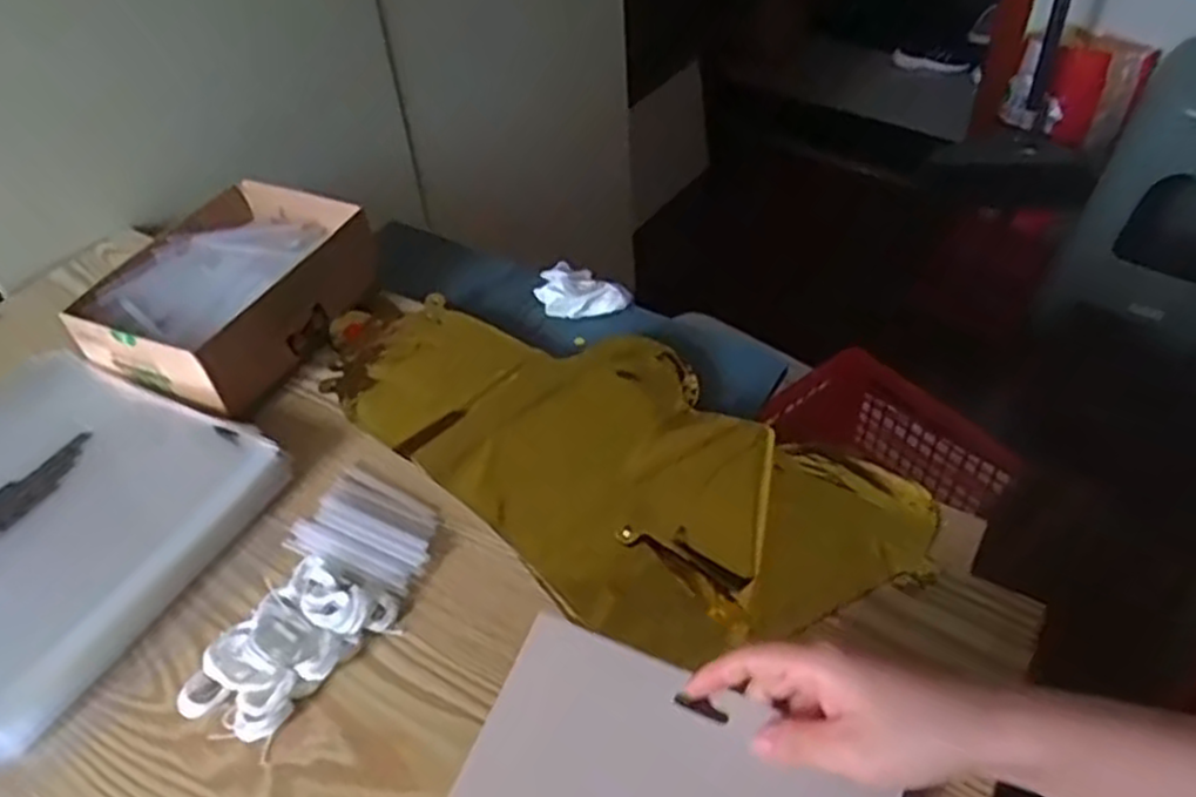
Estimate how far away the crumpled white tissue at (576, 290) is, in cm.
70.6
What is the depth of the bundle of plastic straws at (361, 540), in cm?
52.6
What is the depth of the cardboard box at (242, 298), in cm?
64.6
